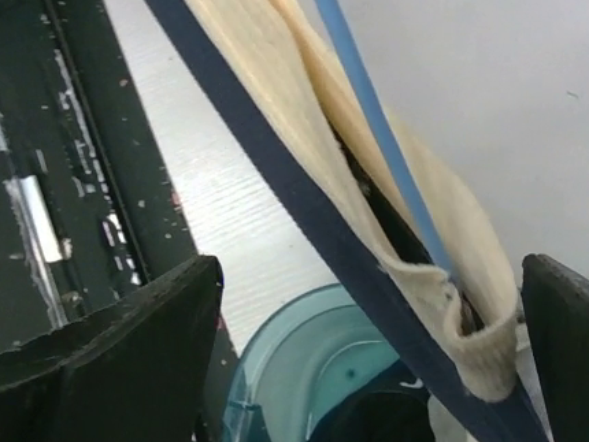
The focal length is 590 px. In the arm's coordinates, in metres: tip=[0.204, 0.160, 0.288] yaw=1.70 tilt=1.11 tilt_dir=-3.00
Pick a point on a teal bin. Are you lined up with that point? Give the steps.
Teal bin: pixel (319, 351)
Where the gripper would land if lowered straight down: (376, 309)
Gap right in the image ≈ -0.039 m
Gap up in the image ≈ -0.029 m
Image right, in the arm's axes = (cos(yaw), sin(yaw)) = (cos(1.70), sin(1.70)) = (-0.129, 0.992)
Image up, in the arm's axes = (-sin(yaw), cos(yaw)) = (-0.992, -0.129)
Move = gap right · image right + gap up · image up = -0.039 · (-0.129, 0.992) + (-0.029) · (-0.992, -0.129) = (0.034, -0.035) m
Target = tip + move = (0.204, 0.160) + (0.034, -0.035) = (0.238, 0.125) m
Length of the move = √(0.034² + (-0.035)²) = 0.049 m
Lined up (within 0.02 m)? 0.049 ≥ 0.02, so no
